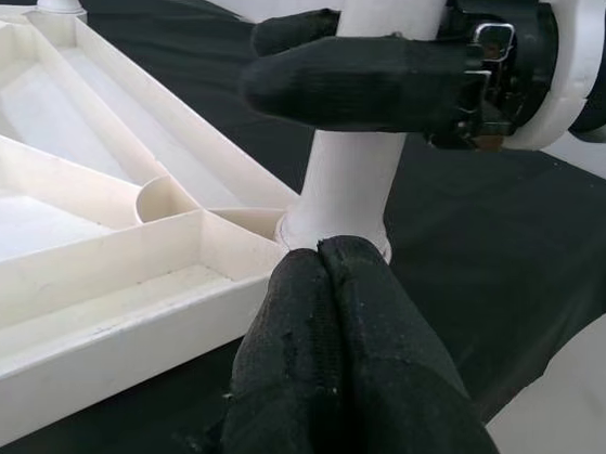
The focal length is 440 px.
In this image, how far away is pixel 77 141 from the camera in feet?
0.999

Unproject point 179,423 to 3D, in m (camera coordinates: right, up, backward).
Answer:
(-0.044, -0.070, -0.158)

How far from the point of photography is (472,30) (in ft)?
0.463

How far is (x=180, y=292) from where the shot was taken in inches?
8.03

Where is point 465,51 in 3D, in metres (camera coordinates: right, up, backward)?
(0.049, 0.053, -0.133)

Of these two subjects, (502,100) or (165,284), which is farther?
(165,284)

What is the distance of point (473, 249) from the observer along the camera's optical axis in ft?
0.958

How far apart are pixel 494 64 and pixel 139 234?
0.504 ft

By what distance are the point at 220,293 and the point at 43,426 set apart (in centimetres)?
7.0

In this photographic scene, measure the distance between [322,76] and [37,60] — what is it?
1.319ft

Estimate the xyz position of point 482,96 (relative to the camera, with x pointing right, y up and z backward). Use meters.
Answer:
(0.059, 0.043, -0.143)

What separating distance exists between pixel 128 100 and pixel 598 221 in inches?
16.04

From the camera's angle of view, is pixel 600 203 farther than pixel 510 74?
Yes

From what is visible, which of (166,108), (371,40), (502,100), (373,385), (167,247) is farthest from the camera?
(166,108)

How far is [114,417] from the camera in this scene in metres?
0.154

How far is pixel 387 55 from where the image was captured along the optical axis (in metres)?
0.125

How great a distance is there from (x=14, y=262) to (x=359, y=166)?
0.447 feet

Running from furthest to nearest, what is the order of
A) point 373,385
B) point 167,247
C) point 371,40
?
point 167,247 > point 371,40 > point 373,385

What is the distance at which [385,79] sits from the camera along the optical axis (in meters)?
0.125

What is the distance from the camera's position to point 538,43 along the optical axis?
142mm

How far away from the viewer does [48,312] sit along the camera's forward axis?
0.179 meters

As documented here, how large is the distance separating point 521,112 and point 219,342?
143mm

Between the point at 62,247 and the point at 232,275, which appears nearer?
the point at 62,247
